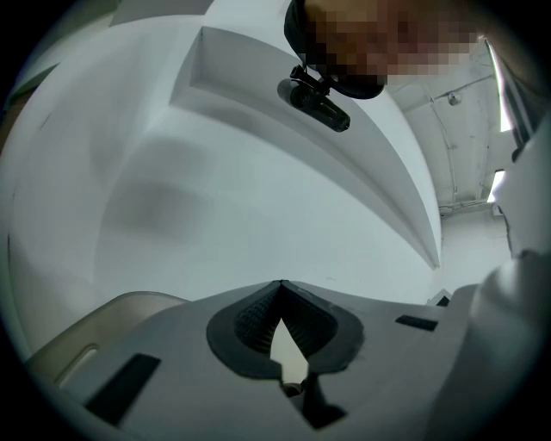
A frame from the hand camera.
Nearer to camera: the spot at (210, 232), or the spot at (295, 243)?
the spot at (210, 232)
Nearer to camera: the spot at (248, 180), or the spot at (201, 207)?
the spot at (201, 207)
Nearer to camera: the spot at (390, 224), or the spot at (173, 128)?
the spot at (173, 128)
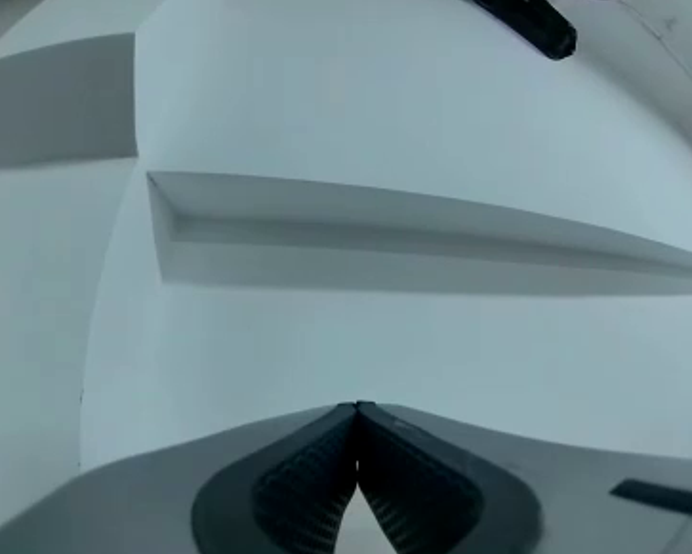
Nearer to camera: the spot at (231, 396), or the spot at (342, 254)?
the spot at (231, 396)
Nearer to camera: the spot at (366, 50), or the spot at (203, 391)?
the spot at (203, 391)
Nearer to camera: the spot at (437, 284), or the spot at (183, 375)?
the spot at (183, 375)
